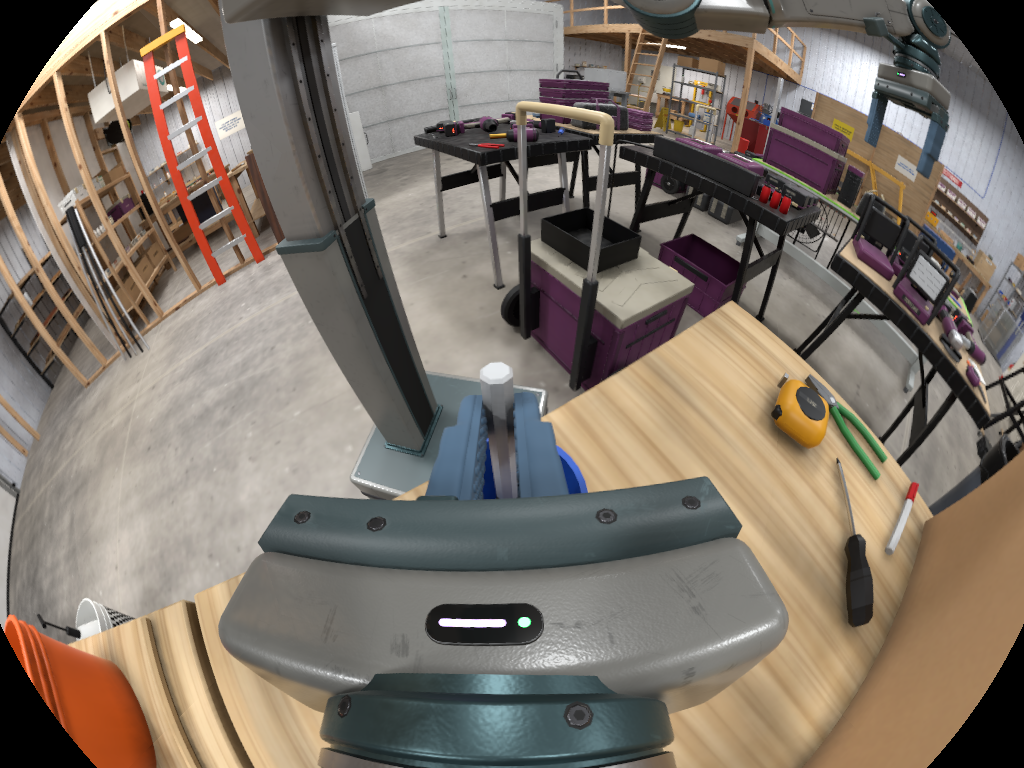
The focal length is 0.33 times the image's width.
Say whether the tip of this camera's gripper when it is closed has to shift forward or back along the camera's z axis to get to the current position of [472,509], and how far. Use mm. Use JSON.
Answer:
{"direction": "back", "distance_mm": 91}

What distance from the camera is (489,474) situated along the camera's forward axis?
0.242m

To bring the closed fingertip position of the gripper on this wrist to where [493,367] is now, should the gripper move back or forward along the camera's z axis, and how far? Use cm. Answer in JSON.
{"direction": "back", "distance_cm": 1.8}

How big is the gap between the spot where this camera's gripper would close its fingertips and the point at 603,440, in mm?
185

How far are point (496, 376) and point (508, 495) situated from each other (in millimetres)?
91

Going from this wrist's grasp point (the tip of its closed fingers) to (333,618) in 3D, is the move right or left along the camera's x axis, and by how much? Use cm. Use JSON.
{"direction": "left", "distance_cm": 2.5}

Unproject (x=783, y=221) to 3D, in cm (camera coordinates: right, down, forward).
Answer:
(96.0, -57.5, 83.8)

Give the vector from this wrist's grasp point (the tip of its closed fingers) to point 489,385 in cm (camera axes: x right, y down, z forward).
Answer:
(-0.4, -1.3, -2.3)

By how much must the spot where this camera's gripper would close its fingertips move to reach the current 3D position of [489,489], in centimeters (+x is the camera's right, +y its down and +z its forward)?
(-1.2, 7.0, 9.6)

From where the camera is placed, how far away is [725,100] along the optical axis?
236.26 inches

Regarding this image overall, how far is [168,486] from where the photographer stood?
3.516ft

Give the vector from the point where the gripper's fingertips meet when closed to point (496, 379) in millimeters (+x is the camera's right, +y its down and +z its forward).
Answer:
(-1, -15, -24)

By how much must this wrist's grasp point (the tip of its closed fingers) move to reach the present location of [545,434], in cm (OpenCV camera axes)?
(1.8, 0.5, -4.1)

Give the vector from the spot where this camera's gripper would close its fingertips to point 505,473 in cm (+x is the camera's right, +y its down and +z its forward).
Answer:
(0.2, 3.6, 1.9)

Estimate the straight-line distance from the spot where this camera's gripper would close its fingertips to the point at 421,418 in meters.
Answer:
0.781

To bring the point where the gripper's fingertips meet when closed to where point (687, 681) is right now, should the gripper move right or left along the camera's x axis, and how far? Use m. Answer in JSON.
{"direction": "right", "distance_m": 0.033}

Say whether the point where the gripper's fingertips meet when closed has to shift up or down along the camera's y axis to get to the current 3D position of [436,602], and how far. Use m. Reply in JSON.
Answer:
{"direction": "down", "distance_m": 0.024}

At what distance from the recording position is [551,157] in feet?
7.285

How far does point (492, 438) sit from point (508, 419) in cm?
1.6
